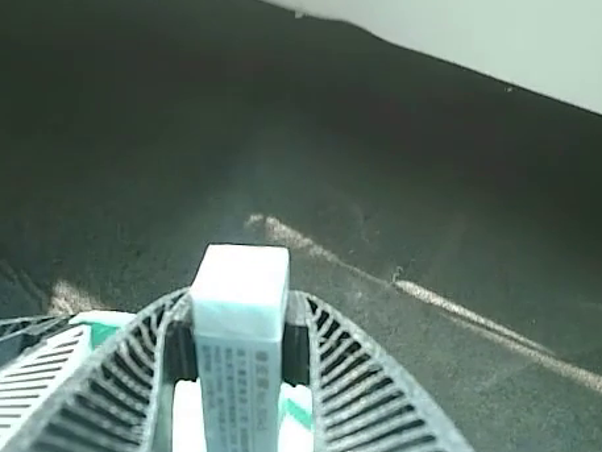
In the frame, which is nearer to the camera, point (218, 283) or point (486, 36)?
point (218, 283)

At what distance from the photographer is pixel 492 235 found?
39.2 cm

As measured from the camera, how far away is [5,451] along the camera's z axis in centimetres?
8.4

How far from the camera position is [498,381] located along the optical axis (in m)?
0.34

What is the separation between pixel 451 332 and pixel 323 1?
29.6 centimetres

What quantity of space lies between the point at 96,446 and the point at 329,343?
0.150 ft

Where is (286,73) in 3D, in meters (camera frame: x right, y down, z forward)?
(-0.012, -0.127, 0.490)

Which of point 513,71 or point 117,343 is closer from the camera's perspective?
point 117,343

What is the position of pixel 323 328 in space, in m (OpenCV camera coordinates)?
(0.004, 0.021, 0.120)

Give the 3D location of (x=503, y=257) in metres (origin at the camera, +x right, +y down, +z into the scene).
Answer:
(0.129, 0.020, 0.383)

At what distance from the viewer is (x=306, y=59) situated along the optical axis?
1.623 ft

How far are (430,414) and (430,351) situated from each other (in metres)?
0.27

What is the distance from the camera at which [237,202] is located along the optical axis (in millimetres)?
426

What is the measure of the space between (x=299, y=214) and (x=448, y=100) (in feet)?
0.48

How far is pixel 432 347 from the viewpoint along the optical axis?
35.8 centimetres

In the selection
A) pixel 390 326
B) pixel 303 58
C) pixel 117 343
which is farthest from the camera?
pixel 303 58

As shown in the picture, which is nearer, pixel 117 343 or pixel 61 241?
pixel 117 343

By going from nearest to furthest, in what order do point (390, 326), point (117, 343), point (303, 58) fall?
point (117, 343) → point (390, 326) → point (303, 58)

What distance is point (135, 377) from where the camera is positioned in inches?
4.14

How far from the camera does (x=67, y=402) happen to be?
93mm

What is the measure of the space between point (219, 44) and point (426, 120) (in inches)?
7.72

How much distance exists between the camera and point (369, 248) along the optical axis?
397mm

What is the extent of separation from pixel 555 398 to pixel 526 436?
0.03 metres
